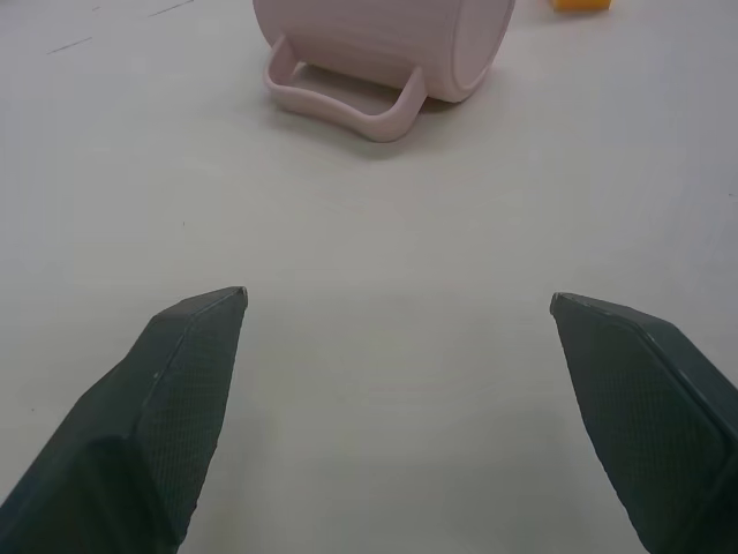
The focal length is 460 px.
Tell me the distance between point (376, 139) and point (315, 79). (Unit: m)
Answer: 0.058 m
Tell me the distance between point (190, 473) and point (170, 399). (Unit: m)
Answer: 0.014 m
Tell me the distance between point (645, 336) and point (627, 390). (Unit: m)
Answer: 0.010 m
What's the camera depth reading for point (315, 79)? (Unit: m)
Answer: 0.228 m
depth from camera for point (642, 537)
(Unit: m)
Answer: 0.069 m
